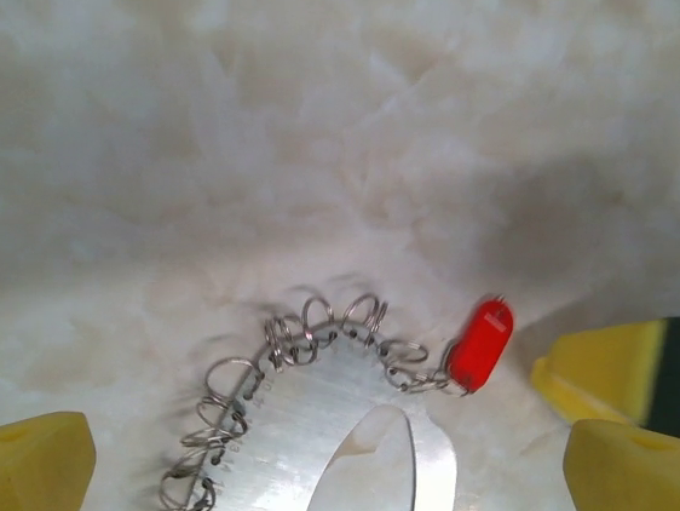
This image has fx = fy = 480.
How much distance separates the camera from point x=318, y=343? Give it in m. Estimated at 0.218 meters.
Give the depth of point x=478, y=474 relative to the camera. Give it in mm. The camera is 233 millimeters from point x=478, y=474.
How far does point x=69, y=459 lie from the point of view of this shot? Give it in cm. That's 8.5 centimeters.
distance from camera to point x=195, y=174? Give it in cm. Close to 21.2 centimeters.
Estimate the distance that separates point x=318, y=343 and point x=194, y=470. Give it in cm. Best guess: 7.5 centimeters.
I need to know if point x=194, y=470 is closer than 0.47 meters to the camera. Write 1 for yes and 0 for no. 1
